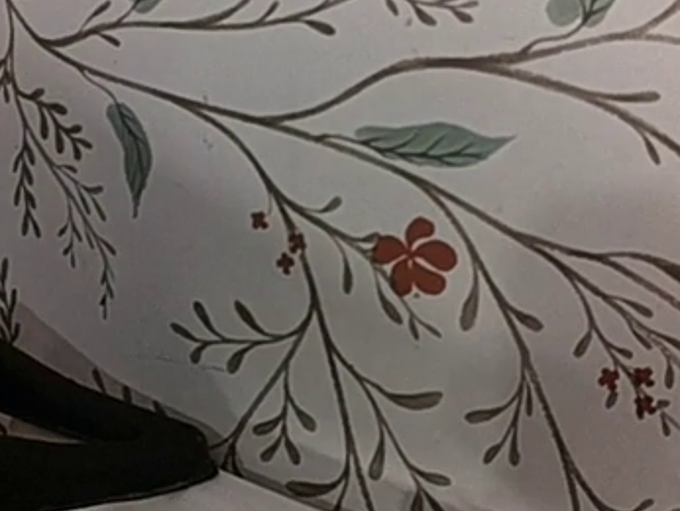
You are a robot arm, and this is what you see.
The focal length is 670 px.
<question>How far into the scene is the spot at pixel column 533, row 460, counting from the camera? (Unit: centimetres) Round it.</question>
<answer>12 cm.</answer>
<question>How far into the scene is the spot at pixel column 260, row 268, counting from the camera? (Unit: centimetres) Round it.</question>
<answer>14 cm.</answer>
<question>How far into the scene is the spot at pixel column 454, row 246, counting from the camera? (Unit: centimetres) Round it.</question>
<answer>12 cm.</answer>
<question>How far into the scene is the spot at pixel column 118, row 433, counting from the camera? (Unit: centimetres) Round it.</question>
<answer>13 cm.</answer>
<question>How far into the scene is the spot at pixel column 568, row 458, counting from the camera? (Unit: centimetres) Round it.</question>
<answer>12 cm.</answer>
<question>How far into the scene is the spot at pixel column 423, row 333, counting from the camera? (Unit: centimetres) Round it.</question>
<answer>13 cm.</answer>
